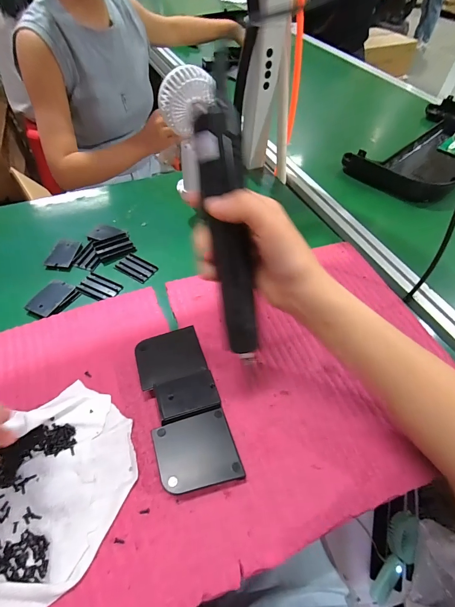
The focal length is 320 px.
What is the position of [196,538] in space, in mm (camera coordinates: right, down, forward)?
(-25, 195, 266)

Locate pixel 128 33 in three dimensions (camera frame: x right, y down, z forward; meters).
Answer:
(-0.228, -0.623, 0.739)

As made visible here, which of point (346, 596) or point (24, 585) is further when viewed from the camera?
point (346, 596)

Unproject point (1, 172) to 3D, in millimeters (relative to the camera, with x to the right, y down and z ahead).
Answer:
(-727, -421, 1026)

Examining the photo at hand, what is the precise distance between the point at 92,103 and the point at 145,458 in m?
0.76

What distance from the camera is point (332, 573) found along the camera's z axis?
0.44 meters

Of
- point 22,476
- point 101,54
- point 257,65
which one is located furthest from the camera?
point 101,54

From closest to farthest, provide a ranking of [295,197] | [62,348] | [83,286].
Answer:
[62,348], [83,286], [295,197]

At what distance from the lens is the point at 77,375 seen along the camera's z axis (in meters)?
0.35

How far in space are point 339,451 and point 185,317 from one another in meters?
0.23

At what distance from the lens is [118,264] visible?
18.38 inches

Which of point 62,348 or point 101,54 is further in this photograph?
point 101,54

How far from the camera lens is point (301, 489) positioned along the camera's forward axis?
294 mm

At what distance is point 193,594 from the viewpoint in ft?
0.80

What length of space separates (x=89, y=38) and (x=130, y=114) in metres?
0.16

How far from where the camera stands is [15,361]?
14.14 inches

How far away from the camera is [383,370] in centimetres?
26.1

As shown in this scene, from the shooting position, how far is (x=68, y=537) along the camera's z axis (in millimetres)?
258

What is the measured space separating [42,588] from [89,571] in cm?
3.3

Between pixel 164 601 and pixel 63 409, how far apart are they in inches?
7.24

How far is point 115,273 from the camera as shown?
453 mm

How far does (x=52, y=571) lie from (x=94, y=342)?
209mm

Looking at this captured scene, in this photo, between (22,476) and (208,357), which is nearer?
(22,476)
